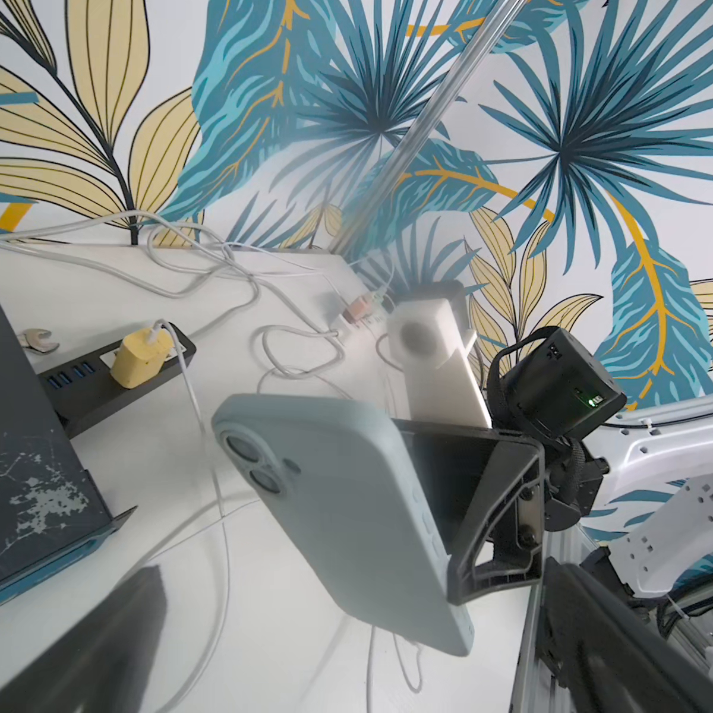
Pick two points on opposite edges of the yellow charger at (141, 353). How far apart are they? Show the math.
Physical span ≈ 6.3 cm
Edges: (122, 385), (159, 325)
Apparent span = √((159 − 122)² + (385 − 325)²) = 70 px
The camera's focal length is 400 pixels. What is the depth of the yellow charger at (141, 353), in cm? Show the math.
Depth = focal length × physical span / apparent span = 400 × 6.3 / 70 = 36.0 cm
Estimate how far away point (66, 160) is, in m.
0.431
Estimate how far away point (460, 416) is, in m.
0.231
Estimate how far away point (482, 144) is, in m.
0.831
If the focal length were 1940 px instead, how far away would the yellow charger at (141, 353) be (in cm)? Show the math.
Depth = focal length × physical span / apparent span = 1940 × 6.3 / 70 = 174.6 cm
